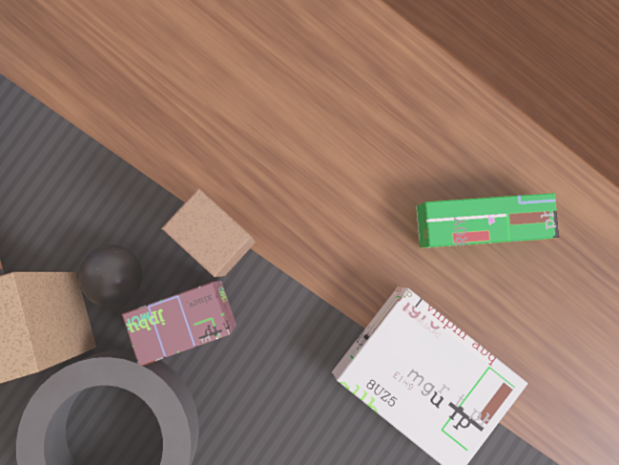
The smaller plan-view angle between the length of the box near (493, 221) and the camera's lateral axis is 4°.
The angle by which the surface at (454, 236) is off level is 0°.
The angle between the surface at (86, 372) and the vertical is 90°.
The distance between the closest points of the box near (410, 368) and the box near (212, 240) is 9.9 cm.
